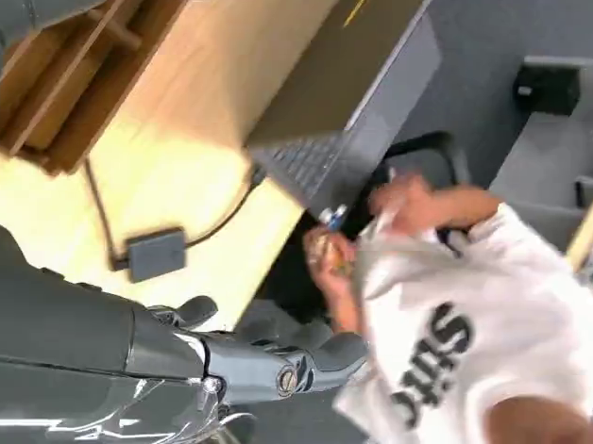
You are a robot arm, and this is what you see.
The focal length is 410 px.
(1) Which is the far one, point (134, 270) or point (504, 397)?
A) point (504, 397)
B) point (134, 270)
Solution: A) point (504, 397)
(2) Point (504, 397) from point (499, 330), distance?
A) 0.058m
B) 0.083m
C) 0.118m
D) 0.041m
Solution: C) 0.118m
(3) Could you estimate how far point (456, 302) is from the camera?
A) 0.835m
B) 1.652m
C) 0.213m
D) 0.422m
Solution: A) 0.835m
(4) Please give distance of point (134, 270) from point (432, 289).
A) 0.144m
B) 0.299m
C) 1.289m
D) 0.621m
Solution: D) 0.621m
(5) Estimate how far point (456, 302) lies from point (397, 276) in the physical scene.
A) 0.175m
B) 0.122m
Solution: B) 0.122m
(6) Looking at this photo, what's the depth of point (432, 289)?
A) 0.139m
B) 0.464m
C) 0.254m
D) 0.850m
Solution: D) 0.850m
